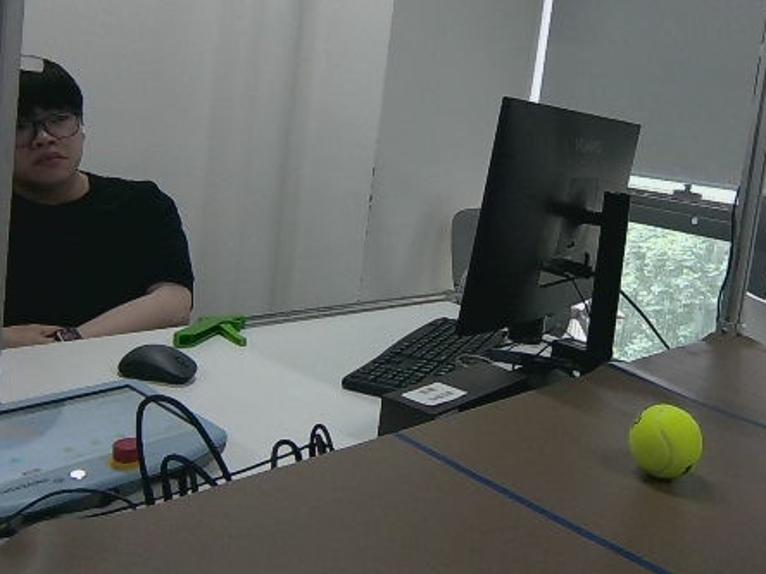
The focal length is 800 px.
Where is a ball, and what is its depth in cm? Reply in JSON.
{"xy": [665, 436], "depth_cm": 74.3}
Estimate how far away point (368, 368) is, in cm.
122.9
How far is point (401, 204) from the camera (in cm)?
253.2
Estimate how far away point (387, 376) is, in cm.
120.2
